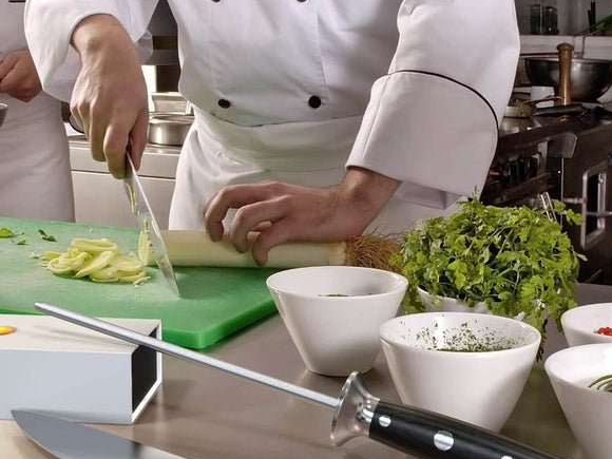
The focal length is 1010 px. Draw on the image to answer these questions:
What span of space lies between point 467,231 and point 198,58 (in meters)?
0.84

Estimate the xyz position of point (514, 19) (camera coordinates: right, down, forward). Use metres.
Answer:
(0.28, -0.29, 1.38)

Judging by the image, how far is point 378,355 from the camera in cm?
90

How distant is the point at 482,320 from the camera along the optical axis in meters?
0.75

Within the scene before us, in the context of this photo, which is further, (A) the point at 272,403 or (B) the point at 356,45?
(B) the point at 356,45

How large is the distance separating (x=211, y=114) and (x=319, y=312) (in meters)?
0.88

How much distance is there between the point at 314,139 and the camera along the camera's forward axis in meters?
1.57

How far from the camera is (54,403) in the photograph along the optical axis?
30.7 inches

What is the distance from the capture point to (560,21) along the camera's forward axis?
4553 millimetres

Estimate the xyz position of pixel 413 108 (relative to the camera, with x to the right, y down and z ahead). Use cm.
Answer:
(14, -15, 128)

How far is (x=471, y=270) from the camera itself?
32.0 inches

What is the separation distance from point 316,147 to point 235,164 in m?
0.14

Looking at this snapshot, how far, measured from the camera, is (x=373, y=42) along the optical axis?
5.05 ft

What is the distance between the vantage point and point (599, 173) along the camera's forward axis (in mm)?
2548

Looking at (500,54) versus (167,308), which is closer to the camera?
(167,308)

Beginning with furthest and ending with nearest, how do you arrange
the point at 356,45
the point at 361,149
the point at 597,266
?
the point at 597,266
the point at 356,45
the point at 361,149

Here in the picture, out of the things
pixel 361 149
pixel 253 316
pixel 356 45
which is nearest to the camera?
pixel 253 316

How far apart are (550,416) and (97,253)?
2.06 ft

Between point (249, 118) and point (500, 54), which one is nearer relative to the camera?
point (500, 54)

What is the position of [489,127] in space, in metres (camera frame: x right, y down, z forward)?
(0.24, -0.13, 1.33)

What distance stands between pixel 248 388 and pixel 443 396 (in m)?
0.21

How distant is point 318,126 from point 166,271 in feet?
1.68

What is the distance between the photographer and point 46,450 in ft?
2.38
